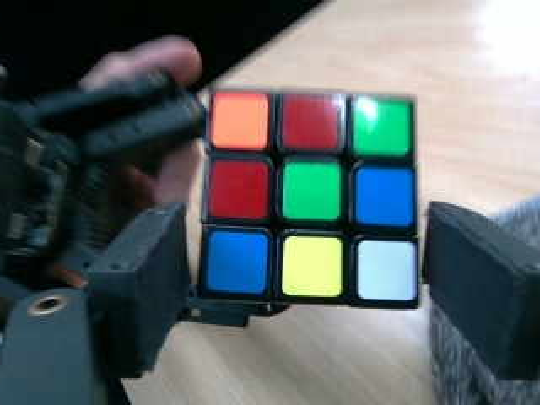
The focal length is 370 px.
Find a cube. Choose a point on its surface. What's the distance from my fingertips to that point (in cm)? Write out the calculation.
Where the fingertips would meet: at (304, 223), depth ≈ 11.2 cm
Cube: at (311, 194), depth ≈ 11.3 cm
Ahead = object depth - fingertip depth = 11.3 - 11.2 = 0.1 cm
Right of the fingertips ≈ 0.2 cm
Down from the fingertips ≈ -0.9 cm
Distance = sqrt(ahead^2 + right^2 + down^2) = sqrt(0.1^2 + 0.2^2 + (-0.9)^2) = 0.9 cm
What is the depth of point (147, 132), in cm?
14.8
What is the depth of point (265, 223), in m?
0.112
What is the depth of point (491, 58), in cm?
31.3
